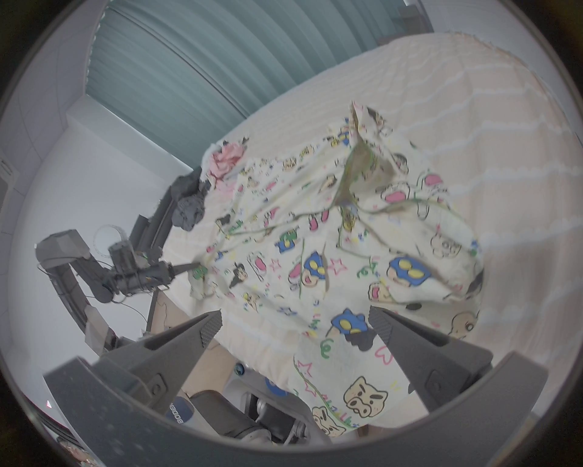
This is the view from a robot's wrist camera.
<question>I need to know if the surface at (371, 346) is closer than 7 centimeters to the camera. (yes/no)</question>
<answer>No.</answer>
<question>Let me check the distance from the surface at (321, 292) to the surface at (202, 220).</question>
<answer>~60.3 centimeters</answer>
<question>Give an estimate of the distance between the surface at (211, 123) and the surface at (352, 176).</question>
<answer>Roughly 208.5 centimeters in a straight line.</answer>
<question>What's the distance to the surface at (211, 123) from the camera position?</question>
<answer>152.1 centimeters from the camera.</answer>
